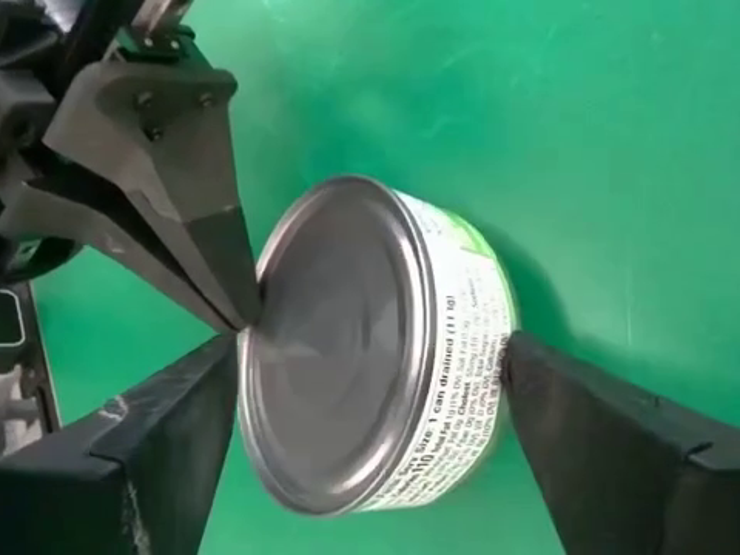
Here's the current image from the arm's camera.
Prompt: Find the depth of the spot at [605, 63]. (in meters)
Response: 0.141 m

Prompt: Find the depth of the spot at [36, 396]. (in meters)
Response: 0.279 m

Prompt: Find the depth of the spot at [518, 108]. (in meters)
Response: 0.153 m

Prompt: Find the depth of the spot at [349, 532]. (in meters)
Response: 0.164 m

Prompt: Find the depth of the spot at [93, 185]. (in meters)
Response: 0.141 m

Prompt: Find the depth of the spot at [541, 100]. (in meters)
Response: 0.150 m

